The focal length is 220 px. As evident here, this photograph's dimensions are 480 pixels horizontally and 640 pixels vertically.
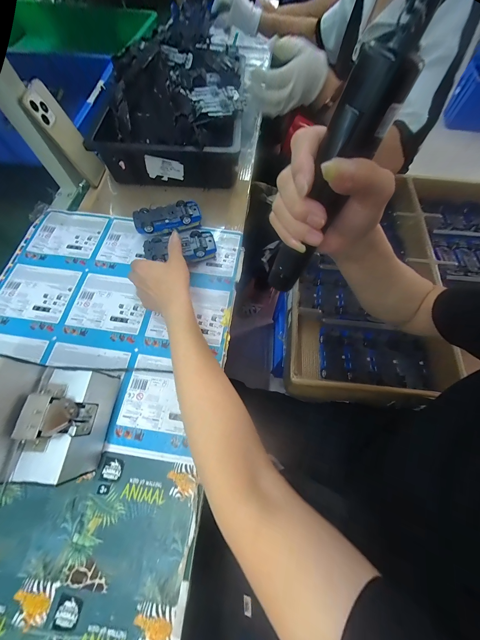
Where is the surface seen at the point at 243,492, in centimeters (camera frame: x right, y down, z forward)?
(0.3, 15.0, 19.5)

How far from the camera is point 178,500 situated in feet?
0.99

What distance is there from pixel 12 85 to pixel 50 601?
75.6 centimetres

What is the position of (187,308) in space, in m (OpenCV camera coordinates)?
(-0.075, -0.017, 0.318)

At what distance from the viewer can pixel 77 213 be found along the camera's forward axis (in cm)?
50.5

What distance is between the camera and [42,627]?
25.5 centimetres

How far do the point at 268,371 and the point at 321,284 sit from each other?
2.475 feet

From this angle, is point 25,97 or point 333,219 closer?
point 333,219

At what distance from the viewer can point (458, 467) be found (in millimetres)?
291

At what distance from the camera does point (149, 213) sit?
1.468 feet

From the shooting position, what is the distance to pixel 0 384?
0.27 m

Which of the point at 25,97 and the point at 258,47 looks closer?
the point at 25,97

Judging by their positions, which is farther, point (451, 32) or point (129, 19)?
point (129, 19)

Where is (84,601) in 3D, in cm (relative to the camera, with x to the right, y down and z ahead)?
(-18.4, 33.4, 26.5)

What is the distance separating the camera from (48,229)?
0.48 meters

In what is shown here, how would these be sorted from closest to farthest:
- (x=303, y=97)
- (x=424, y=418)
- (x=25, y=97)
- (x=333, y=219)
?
(x=333, y=219) < (x=424, y=418) < (x=25, y=97) < (x=303, y=97)

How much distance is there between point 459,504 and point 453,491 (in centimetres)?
1.3

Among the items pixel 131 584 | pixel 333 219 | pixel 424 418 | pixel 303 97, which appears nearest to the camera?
pixel 333 219

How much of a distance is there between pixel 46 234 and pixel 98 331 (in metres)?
0.27

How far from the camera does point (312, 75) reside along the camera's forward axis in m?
0.42

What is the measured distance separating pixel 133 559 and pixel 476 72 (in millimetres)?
2258

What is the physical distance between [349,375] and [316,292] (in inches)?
8.00

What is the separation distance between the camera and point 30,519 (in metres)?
0.29
